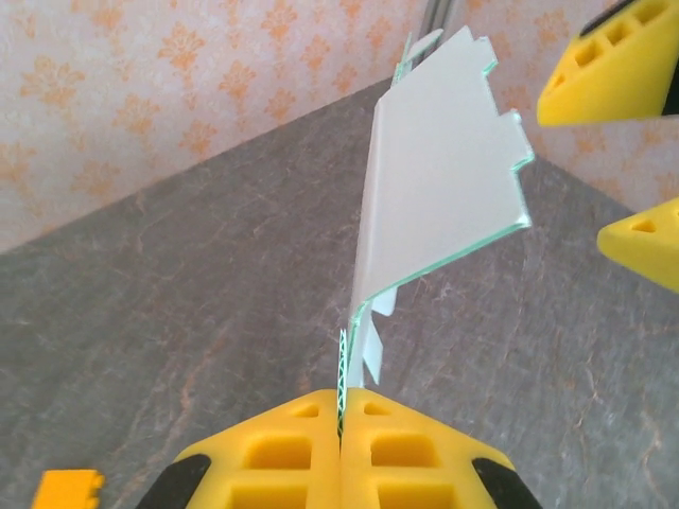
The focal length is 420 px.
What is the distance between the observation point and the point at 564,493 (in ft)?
1.241

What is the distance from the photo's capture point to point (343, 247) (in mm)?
530

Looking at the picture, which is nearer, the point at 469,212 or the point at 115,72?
the point at 469,212

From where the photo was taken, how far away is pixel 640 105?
0.189m

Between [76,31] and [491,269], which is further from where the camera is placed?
[491,269]

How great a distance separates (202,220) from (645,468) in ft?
1.800

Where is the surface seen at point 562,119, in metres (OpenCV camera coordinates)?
(0.107, -0.064, 0.195)

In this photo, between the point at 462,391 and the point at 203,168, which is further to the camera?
the point at 203,168

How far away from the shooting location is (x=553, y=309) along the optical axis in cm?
50.6

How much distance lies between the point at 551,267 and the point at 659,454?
0.230 m

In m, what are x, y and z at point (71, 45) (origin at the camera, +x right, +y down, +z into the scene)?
(-0.255, -0.205, 0.402)

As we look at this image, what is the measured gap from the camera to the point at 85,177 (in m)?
0.495

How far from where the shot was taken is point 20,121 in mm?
411

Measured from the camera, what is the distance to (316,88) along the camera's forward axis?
683 millimetres

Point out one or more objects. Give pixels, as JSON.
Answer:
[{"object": "paper box", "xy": [435, 180]}]

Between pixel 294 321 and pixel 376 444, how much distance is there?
0.393m

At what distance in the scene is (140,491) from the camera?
1.130ft

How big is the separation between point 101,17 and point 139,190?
211mm
